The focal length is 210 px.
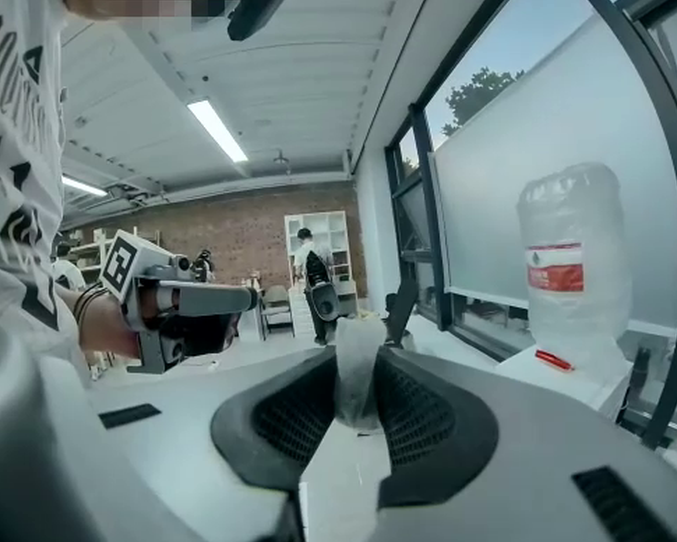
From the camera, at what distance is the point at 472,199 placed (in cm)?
125.7

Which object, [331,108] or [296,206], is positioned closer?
[331,108]

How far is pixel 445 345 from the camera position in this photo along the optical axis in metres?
1.541

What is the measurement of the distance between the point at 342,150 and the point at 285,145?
0.916 m

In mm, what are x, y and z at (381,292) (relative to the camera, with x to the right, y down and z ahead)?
(585, 302, 2839)

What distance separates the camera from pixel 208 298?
0.695 ft

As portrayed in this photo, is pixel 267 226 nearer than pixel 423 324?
No

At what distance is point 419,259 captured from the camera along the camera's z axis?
216.3 cm

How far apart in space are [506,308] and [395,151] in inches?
89.34

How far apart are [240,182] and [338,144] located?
5.715ft

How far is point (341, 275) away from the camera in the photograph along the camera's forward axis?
3.472 metres

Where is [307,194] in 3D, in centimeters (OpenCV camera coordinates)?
(-55.4, -132.2, 353.1)

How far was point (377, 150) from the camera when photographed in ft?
8.494

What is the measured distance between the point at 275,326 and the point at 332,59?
3.653 m

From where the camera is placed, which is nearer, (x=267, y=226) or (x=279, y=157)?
(x=279, y=157)

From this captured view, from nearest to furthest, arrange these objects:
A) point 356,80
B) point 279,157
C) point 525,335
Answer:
point 525,335, point 356,80, point 279,157

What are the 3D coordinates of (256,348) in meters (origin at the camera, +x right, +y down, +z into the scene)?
(-1.137, 1.080, 2.810)

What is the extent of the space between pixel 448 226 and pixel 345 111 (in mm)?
1801

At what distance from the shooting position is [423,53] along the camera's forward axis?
99.7cm

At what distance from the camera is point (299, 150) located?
2.889m

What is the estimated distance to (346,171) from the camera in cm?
327.9

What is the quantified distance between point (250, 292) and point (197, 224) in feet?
13.547

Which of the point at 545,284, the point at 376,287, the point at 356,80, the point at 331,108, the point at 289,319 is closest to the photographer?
the point at 545,284
